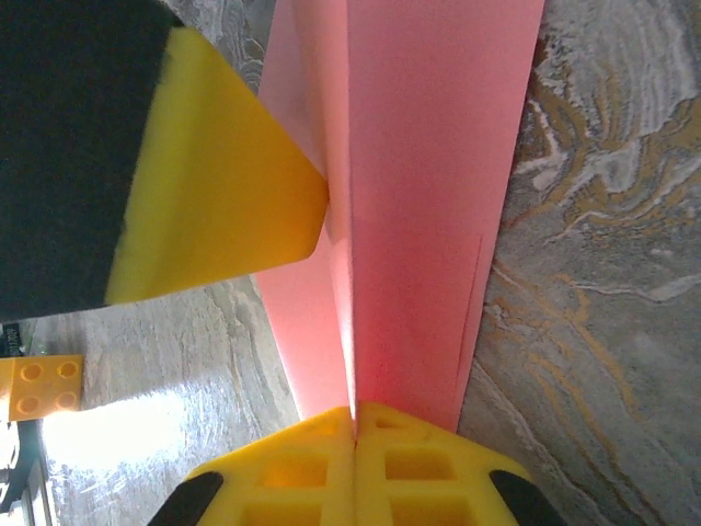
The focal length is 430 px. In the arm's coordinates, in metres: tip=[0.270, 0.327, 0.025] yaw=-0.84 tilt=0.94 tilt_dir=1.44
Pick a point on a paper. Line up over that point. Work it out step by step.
Paper: at (412, 84)
Where the gripper would land: (380, 421)
Offset right in the picture ≈ 0.019 m
Offset up in the picture ≈ 0.075 m
Picture right, in the arm's axes = (cos(yaw), sin(yaw)) = (cos(-0.84), sin(-0.84)) = (0.667, -0.745)
Picture up, in the arm's axes = (-sin(yaw), cos(yaw)) = (0.745, 0.667)
Move = offset right * picture right + offset up * picture up = 0.019 * (0.667, -0.745) + 0.075 * (0.745, 0.667) = (0.069, 0.036) m
Target = tip + move = (0.270, 0.327) + (0.069, 0.036) = (0.339, 0.363) m
Length of the move = sqrt(0.069^2 + 0.036^2) = 0.078 m
Lined up before the move (within 0.02 m)? 0.078 >= 0.02, so no
